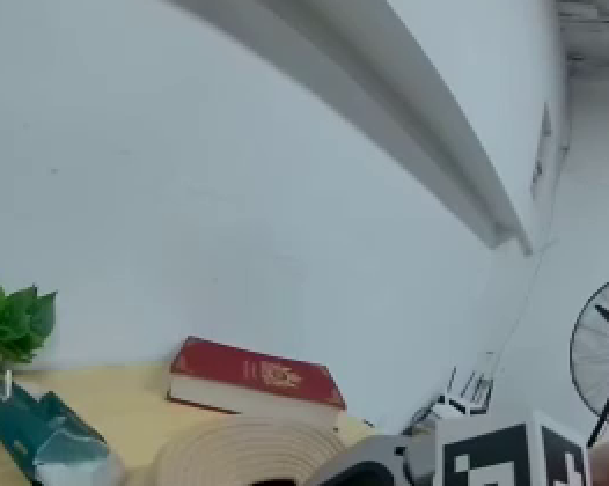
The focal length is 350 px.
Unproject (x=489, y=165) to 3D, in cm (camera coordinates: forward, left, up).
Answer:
(123.9, -67.2, 30.1)

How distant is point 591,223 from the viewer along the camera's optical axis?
7.456 ft

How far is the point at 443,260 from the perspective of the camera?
4.819ft

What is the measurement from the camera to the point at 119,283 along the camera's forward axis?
504mm

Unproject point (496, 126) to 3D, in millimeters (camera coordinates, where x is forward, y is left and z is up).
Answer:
(1186, -673, 432)

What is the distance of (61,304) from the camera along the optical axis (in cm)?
43.9

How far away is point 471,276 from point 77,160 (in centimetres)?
186.3

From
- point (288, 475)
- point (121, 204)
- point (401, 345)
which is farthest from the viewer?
point (401, 345)

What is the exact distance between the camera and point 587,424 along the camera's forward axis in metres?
1.88

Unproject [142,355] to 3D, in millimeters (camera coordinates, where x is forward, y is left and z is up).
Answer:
(547, 284, -189)

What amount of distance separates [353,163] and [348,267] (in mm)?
273

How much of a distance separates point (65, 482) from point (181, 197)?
0.45 meters

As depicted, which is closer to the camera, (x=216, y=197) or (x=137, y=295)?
(x=137, y=295)

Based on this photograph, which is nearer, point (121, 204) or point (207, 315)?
point (121, 204)

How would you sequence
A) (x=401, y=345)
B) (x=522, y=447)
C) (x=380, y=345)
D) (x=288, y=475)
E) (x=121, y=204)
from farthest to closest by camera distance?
(x=401, y=345)
(x=380, y=345)
(x=121, y=204)
(x=288, y=475)
(x=522, y=447)

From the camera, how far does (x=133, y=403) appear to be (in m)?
0.41

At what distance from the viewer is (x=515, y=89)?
1326mm

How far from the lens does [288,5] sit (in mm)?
651

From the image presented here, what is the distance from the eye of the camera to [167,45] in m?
0.50

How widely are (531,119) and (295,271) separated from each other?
1588mm

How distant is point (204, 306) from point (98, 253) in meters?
0.23

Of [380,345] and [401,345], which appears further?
[401,345]

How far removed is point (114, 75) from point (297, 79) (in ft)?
1.19
